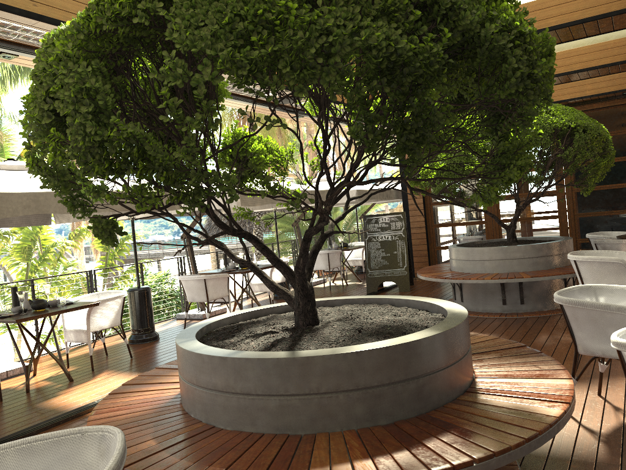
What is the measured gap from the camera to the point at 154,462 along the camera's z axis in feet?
7.01

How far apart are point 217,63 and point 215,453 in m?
1.50

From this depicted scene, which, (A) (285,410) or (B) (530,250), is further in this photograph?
(B) (530,250)

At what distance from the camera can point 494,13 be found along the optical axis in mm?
2032

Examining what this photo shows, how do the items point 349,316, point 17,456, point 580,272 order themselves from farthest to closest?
point 580,272
point 349,316
point 17,456

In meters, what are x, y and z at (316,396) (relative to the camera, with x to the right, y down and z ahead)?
(0.01, 0.72, 2.28)

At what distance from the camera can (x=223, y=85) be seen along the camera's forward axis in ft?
12.2

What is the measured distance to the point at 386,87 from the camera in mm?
1677

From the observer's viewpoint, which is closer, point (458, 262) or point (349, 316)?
point (349, 316)

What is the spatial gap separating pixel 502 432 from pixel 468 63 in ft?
4.86

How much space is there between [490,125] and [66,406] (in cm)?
414

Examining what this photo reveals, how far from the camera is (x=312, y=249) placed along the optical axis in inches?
125

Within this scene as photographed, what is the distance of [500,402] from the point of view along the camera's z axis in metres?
2.42

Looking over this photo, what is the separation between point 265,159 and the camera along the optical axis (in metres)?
3.99

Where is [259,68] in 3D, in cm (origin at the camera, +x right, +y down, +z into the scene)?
(-17, -48, 168)

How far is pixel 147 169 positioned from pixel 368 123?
0.78m

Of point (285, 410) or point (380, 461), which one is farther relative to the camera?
point (285, 410)

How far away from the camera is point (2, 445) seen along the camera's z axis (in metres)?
1.83

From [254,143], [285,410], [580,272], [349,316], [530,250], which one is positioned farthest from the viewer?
[530,250]

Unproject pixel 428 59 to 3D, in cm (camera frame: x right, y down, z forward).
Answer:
(37, -53, 173)

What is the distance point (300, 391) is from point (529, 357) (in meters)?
1.51

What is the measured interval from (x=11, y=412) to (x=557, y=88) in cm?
894

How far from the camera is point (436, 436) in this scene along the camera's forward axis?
2.13m
